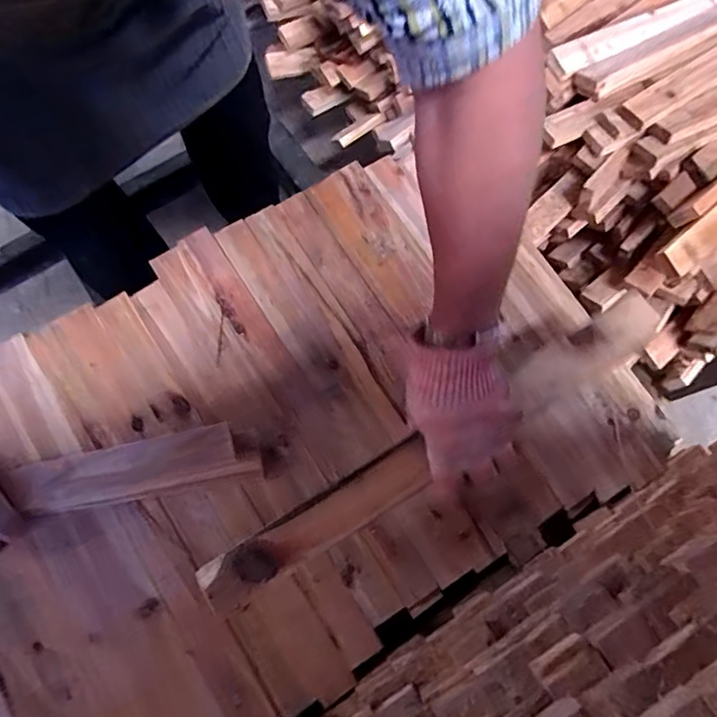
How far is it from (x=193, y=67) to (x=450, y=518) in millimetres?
587

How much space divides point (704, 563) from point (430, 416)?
21.2 cm

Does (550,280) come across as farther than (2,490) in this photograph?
Yes

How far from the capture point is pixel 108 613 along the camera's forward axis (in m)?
0.54

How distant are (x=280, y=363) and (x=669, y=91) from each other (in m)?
0.58

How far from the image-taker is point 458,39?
0.27 metres

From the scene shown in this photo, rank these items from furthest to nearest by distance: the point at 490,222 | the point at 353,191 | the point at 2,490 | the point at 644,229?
the point at 644,229 > the point at 353,191 > the point at 2,490 > the point at 490,222

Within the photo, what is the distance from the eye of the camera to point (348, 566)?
563 mm

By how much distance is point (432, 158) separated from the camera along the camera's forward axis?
33.7 cm

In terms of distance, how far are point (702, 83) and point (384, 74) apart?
0.48 m

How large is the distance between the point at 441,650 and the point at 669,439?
0.34m

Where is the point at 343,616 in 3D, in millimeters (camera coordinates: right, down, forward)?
(-15, 269, 555)

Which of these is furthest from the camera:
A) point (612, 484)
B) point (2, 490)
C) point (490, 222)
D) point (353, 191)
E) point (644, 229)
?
point (644, 229)

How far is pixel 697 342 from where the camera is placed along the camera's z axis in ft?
2.40

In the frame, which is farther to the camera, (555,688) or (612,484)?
(612,484)

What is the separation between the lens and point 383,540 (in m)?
0.57

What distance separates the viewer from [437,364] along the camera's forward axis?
0.41m

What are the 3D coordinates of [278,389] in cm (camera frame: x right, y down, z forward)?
(-9.1, 3.5, 60.1)

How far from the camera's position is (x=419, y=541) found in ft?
1.87

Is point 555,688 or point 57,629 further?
point 57,629

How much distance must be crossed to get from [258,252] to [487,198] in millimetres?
371

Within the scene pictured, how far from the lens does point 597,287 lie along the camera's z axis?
0.76 metres

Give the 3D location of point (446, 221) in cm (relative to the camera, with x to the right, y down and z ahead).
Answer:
(5.8, -9.1, 35.2)
